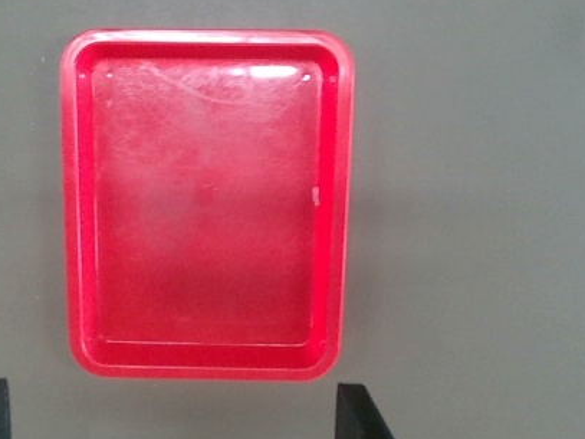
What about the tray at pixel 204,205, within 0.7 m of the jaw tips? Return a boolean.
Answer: True
